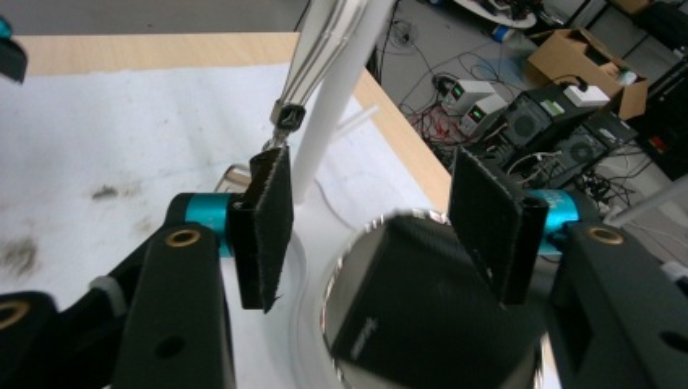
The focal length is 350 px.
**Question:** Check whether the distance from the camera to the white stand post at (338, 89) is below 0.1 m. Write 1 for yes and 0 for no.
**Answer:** 0

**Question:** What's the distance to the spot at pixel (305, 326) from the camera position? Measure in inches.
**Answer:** 9.9 in

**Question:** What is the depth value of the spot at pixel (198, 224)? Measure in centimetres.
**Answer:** 7.6 cm

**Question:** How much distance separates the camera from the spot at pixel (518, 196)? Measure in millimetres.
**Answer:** 82 mm

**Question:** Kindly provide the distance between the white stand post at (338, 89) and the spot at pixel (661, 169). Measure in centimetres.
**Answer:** 254.1 cm

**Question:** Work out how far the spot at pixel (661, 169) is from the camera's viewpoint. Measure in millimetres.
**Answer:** 1996 mm

